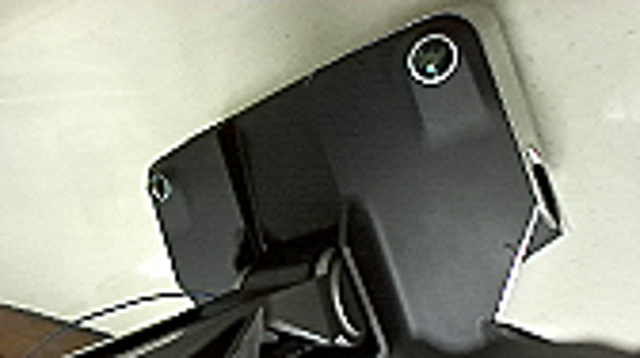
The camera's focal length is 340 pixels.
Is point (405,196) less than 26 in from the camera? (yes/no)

yes

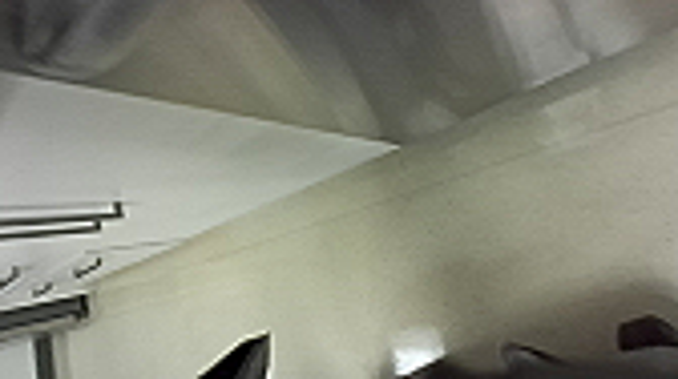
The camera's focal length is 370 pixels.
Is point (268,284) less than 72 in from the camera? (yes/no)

yes

